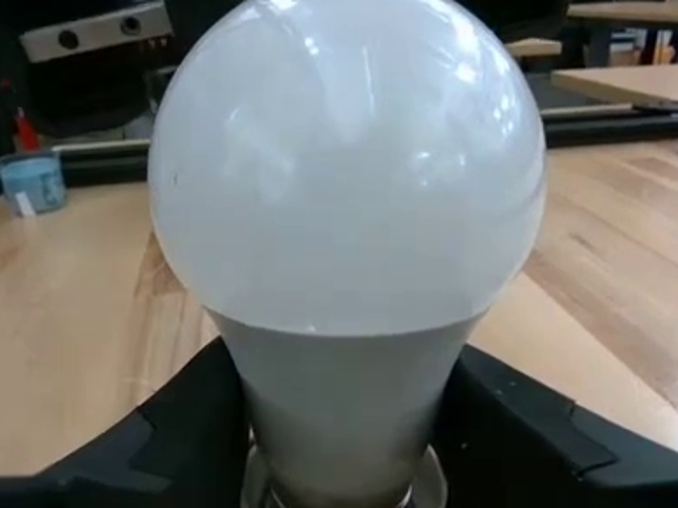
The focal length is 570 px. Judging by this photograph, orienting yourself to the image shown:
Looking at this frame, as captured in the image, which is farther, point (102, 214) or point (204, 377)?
point (102, 214)

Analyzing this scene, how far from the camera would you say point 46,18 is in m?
0.172

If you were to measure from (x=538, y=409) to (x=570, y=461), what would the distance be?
0.013 metres

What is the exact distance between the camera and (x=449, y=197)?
65mm

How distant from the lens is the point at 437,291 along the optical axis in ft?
0.219

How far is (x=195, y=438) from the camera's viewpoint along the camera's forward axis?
0.066 metres

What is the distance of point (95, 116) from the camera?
188 mm

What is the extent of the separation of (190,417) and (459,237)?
40 mm

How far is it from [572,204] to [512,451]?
1.332ft

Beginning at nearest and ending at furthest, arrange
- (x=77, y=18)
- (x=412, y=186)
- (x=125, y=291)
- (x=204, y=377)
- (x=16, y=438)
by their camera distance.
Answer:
(x=412, y=186)
(x=204, y=377)
(x=77, y=18)
(x=16, y=438)
(x=125, y=291)

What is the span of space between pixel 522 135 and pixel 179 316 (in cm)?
26.1

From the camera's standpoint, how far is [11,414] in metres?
0.231

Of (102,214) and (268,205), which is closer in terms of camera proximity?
(268,205)

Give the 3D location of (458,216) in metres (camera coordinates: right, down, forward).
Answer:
(0.013, -0.004, 0.065)

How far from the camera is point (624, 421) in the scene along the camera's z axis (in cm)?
22.5

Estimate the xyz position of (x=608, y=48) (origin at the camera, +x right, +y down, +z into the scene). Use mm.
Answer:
(1558, -1192, 3406)

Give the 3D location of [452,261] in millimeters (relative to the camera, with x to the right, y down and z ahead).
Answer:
(13, 1, 66)

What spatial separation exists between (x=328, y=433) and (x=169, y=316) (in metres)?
0.240

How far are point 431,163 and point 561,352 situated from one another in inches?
9.06

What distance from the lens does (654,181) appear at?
1.600ft

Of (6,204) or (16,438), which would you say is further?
(6,204)

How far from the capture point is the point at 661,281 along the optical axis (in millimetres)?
327

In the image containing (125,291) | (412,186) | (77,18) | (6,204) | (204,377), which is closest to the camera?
(412,186)
